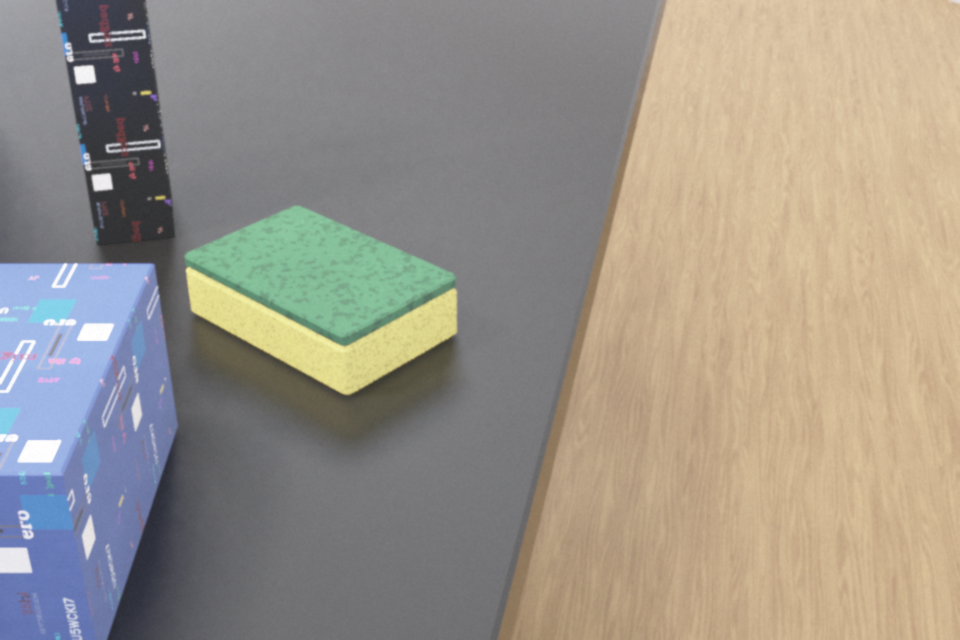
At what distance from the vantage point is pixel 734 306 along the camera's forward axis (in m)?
1.866

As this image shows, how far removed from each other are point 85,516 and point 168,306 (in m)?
0.213

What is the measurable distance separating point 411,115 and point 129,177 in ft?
0.679

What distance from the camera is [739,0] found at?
3.042 metres

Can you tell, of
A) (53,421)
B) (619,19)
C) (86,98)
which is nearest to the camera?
(53,421)

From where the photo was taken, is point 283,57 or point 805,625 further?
point 805,625

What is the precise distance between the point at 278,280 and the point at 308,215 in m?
0.061

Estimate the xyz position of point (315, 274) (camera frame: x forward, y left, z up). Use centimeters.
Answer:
(56.5, 6.9, 1.9)

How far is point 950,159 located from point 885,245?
36.8 centimetres

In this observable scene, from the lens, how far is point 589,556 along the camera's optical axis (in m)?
1.419

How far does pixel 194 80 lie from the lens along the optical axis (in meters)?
0.841

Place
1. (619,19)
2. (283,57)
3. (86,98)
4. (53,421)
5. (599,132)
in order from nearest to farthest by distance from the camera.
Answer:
(53,421), (86,98), (599,132), (283,57), (619,19)

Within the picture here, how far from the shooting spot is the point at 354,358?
0.531m

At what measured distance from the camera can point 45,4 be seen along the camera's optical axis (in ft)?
3.191

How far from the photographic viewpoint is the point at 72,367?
1.390 feet

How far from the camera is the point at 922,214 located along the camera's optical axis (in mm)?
2110

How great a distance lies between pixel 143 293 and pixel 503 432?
0.479 ft

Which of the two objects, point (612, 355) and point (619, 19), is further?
point (612, 355)

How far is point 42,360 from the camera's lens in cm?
42.7

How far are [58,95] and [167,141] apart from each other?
0.107m

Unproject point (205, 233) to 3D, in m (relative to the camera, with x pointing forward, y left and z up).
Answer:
(0.662, 0.136, 0.043)

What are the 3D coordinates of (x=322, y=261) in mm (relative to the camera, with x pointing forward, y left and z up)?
(574, 68, 25)
